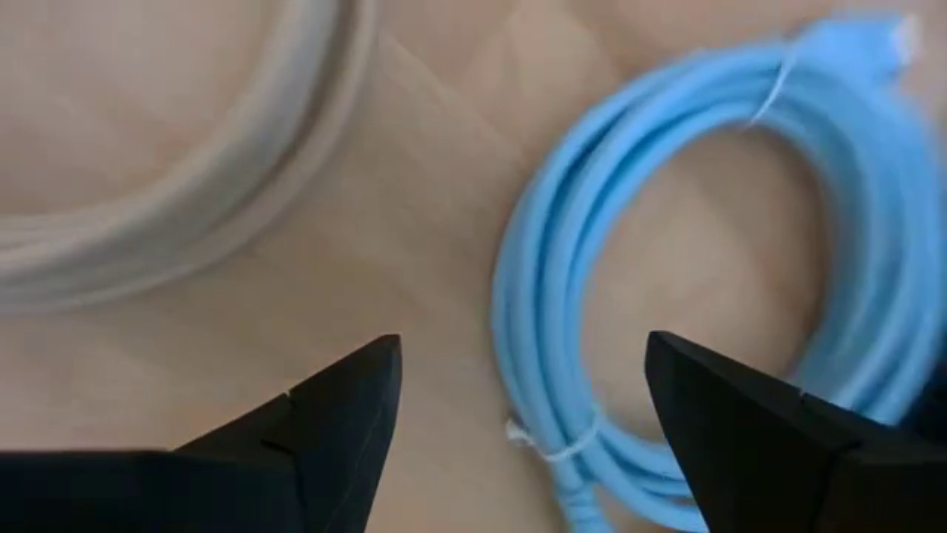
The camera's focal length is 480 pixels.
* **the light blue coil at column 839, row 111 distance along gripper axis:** 4.5cm.
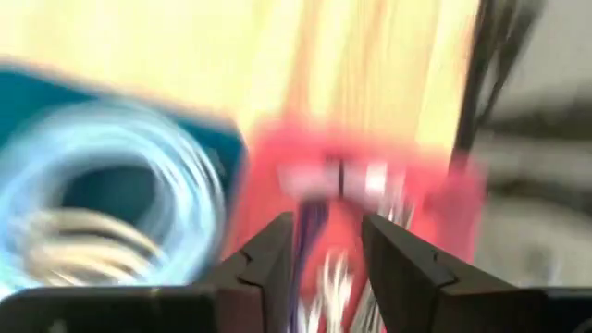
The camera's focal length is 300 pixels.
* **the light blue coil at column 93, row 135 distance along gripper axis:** 14.1cm.
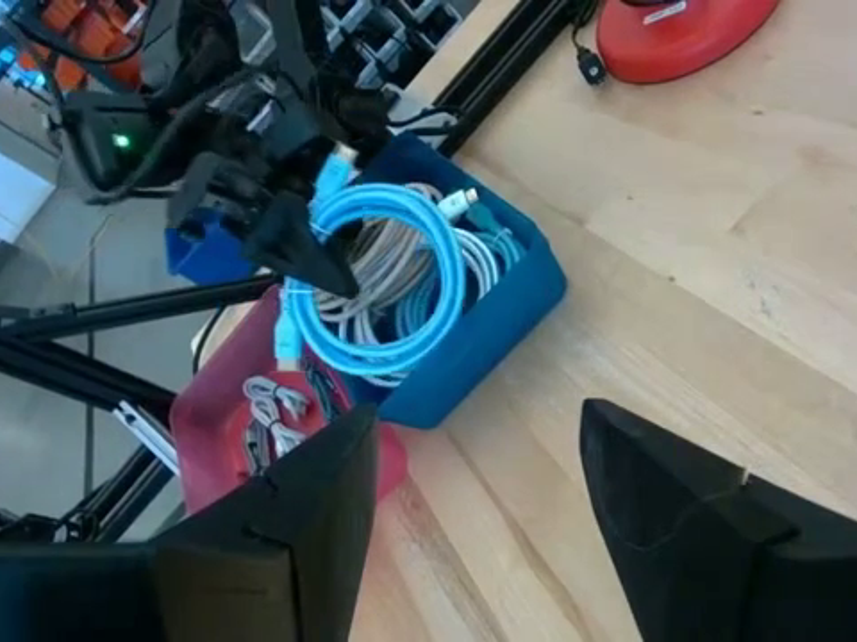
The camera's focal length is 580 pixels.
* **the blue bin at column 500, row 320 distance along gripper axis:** 29.4cm.
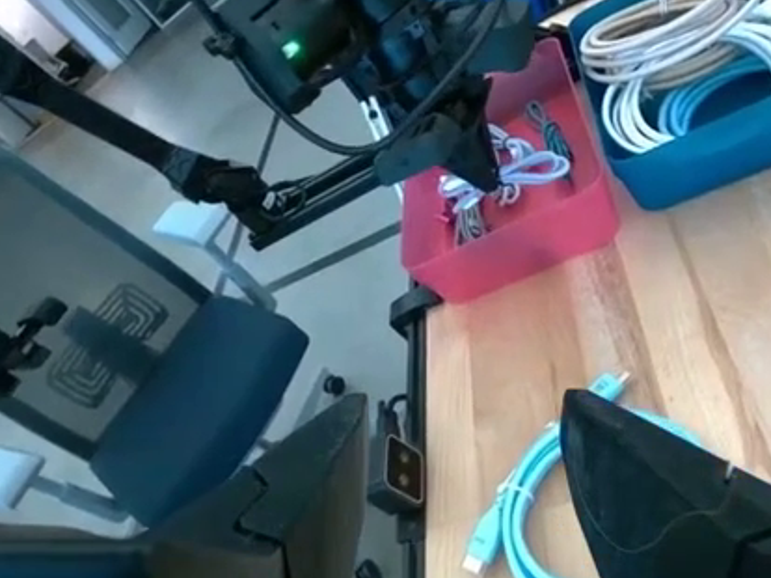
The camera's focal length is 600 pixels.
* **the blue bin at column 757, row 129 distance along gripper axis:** 34.3cm.
